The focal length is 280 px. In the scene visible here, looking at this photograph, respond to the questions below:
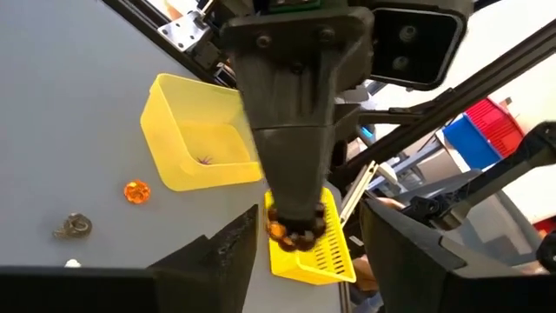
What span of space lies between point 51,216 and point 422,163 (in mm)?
2776

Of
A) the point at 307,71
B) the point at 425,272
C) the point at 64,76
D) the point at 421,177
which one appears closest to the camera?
the point at 425,272

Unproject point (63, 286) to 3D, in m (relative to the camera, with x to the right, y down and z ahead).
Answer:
(-0.027, 0.016, 0.035)

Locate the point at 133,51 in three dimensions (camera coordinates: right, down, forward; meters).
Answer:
(-0.211, -0.154, 0.400)

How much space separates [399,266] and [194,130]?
0.363 m

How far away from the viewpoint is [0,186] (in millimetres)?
210

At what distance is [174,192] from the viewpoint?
31.7 cm

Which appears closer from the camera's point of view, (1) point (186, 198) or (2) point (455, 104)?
(1) point (186, 198)

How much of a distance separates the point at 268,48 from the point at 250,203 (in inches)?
12.26

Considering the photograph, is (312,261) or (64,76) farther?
(312,261)

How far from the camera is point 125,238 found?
0.252 m

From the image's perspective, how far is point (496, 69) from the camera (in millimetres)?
429

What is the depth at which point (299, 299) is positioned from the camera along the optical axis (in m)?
0.359

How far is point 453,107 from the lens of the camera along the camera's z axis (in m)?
0.475

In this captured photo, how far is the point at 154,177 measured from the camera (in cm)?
30.9

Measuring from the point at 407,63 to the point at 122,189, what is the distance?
0.270 meters

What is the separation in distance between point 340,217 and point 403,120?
0.212 metres

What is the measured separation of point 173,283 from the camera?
0.116 feet

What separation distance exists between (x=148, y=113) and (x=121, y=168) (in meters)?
0.071

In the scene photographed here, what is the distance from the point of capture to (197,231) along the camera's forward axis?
310 millimetres

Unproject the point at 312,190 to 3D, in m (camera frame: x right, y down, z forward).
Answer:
(0.011, 0.011, 0.097)

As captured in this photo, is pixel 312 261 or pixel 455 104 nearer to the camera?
pixel 312 261

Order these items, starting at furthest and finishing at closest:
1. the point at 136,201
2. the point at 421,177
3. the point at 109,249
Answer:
the point at 421,177
the point at 136,201
the point at 109,249
